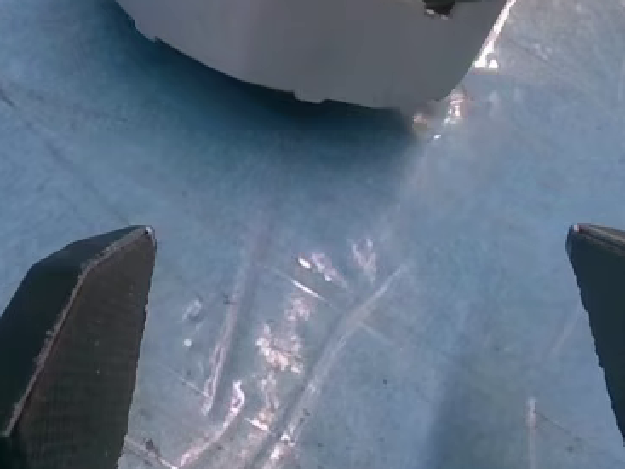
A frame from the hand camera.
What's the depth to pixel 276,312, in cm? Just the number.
11.8
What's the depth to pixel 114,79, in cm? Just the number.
13.8
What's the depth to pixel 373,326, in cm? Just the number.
12.3
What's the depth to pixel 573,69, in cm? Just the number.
21.1
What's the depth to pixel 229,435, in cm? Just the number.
10.2
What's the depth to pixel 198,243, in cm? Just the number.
12.1
